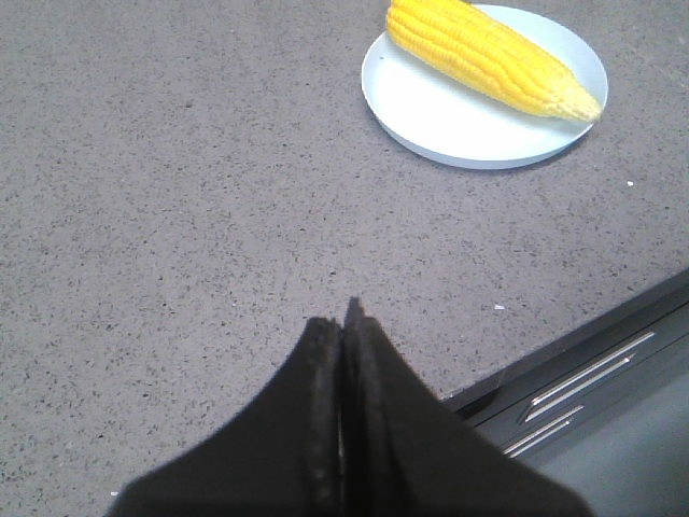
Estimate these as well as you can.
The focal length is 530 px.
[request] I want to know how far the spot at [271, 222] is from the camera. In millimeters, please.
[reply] That's 355 millimeters.
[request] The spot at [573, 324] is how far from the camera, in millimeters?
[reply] I'd estimate 302 millimeters.
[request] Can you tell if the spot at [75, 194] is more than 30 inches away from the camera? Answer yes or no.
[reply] No.
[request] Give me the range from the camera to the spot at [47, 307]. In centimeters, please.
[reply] 32.5 centimeters.
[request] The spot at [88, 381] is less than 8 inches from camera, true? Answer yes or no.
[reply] No.
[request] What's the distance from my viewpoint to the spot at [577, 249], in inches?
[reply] Approximately 13.0 inches.
